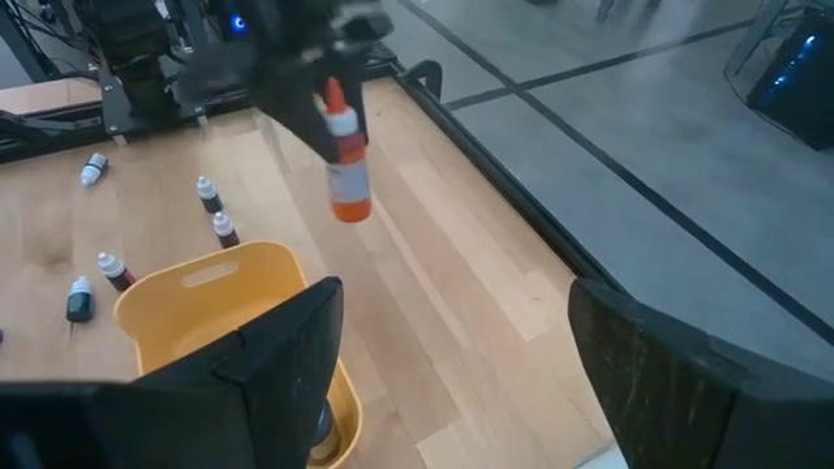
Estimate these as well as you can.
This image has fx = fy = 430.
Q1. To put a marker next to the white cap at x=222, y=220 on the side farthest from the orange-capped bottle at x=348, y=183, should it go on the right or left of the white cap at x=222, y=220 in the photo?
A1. left

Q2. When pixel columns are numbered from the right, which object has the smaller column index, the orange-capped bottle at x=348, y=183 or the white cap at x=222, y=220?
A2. the orange-capped bottle

